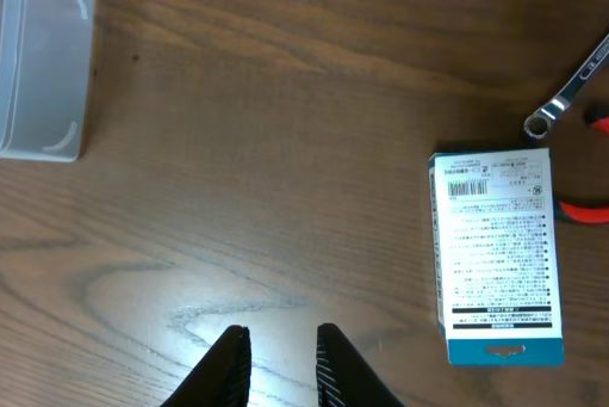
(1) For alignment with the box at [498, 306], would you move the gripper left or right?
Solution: right
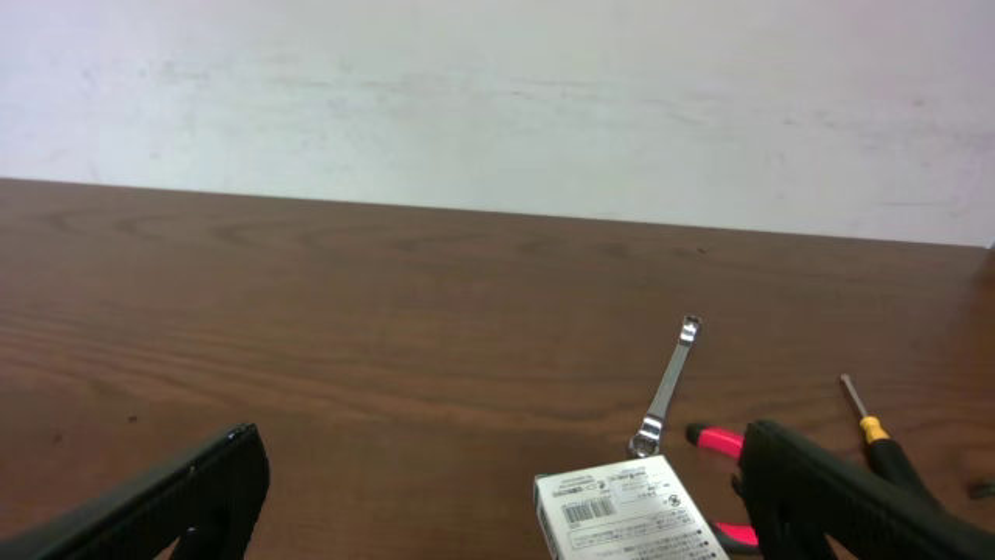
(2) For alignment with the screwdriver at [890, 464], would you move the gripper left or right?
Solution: right
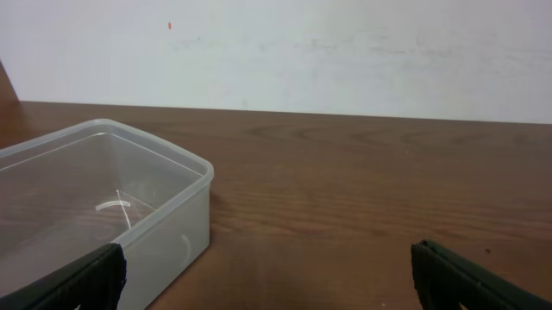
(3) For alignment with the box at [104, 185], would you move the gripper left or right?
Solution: left
